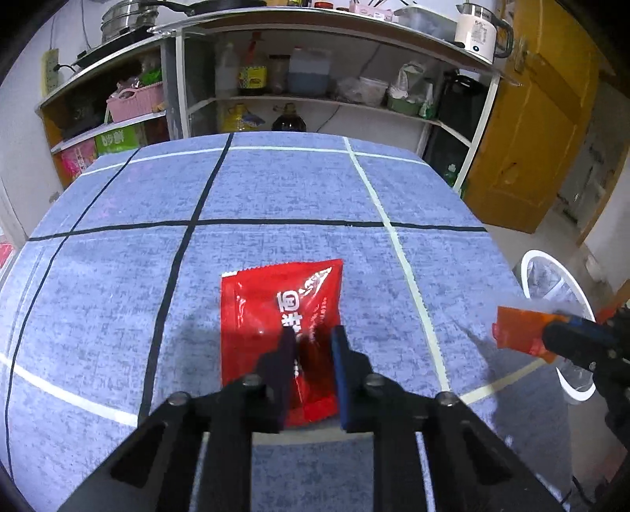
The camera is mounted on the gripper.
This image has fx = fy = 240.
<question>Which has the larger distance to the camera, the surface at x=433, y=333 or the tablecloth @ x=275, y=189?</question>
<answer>tablecloth @ x=275, y=189</answer>
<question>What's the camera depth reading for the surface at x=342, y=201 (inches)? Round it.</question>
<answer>9</answer>
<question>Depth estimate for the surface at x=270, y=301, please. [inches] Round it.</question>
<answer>5</answer>
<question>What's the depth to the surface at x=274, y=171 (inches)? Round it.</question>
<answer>10</answer>
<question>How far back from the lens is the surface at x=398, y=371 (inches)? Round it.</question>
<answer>5</answer>
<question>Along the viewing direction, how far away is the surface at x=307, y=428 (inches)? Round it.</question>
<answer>4</answer>
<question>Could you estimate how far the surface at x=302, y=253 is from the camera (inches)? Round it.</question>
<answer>7</answer>
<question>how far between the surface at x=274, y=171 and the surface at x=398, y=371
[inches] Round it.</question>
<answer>9</answer>
